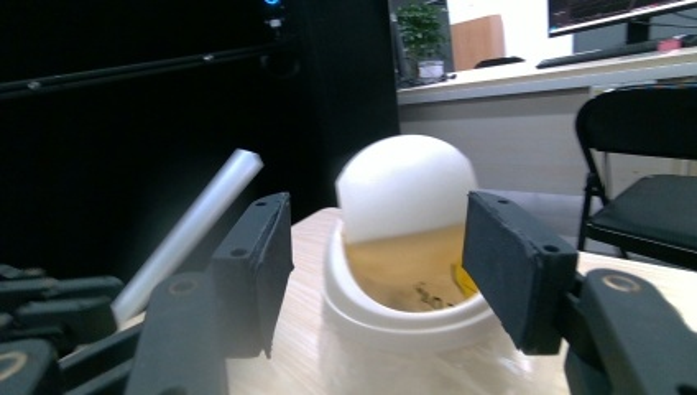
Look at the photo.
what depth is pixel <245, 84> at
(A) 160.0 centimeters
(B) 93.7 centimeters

(A) 160.0 centimeters

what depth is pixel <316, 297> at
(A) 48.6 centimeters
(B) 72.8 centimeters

(A) 48.6 centimeters

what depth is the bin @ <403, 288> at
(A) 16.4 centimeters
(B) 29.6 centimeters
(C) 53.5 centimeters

(B) 29.6 centimeters

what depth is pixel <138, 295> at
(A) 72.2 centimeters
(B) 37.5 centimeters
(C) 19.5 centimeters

(C) 19.5 centimeters

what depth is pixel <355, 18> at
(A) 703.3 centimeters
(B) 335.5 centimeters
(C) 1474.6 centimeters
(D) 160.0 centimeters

(D) 160.0 centimeters

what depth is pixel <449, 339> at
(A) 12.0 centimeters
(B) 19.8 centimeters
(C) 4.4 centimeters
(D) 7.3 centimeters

(B) 19.8 centimeters

